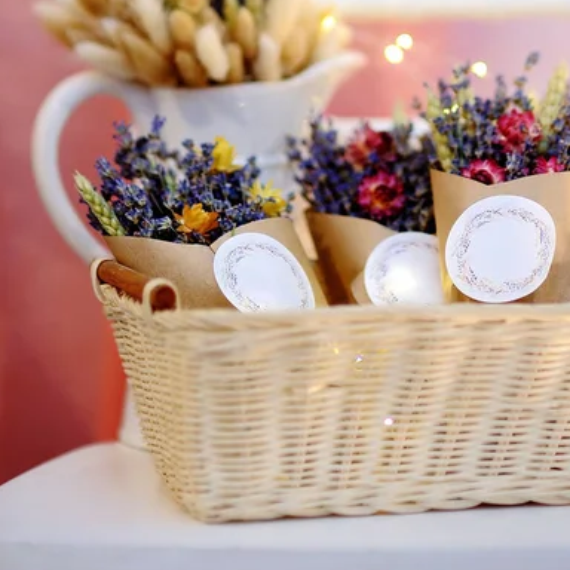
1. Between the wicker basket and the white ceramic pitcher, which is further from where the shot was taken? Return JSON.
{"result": "white ceramic pitcher"}
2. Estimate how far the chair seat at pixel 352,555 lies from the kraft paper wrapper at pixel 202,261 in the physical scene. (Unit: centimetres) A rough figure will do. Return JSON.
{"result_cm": 17}
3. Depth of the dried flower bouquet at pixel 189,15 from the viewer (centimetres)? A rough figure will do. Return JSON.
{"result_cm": 95}
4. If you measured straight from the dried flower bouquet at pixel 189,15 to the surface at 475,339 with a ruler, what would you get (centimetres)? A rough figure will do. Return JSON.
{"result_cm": 28}
